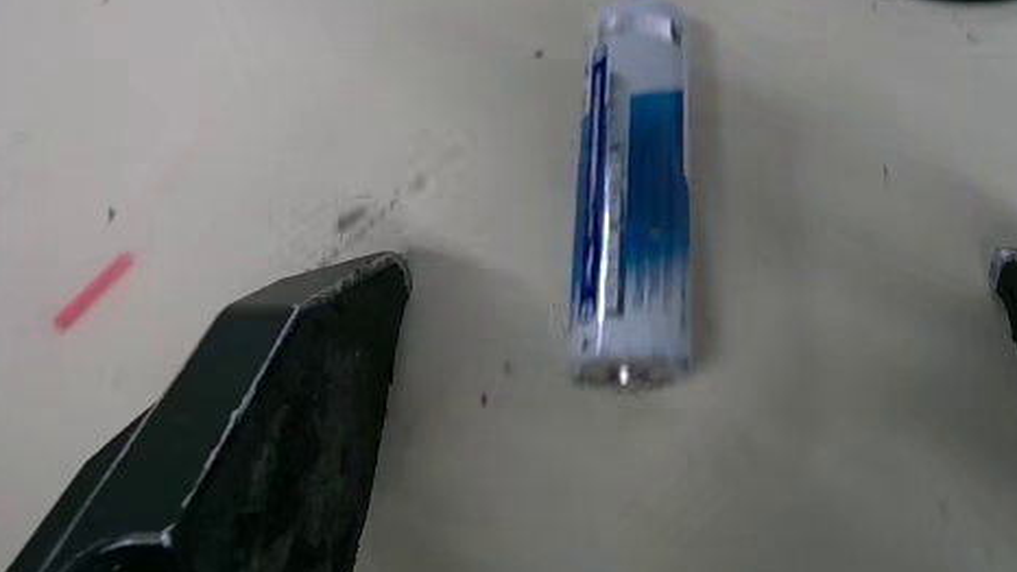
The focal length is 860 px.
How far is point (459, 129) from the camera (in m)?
0.115
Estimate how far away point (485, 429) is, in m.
0.097
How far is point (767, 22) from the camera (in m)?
0.124
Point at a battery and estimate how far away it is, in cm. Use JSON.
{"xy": [629, 287], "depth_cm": 9.6}
